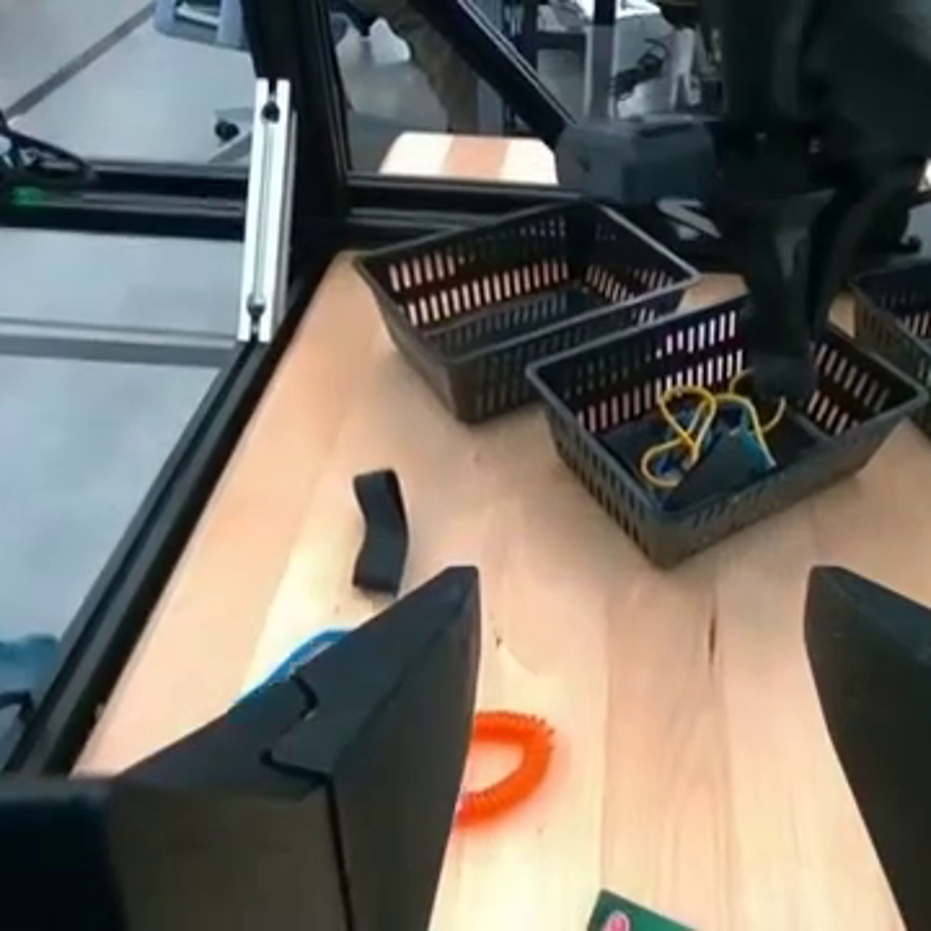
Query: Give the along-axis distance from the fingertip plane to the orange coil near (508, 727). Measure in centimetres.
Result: 16.1 cm
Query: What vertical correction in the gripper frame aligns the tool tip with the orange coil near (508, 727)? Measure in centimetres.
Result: down by 14.7 cm
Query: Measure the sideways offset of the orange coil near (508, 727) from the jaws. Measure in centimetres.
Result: left by 3.6 cm
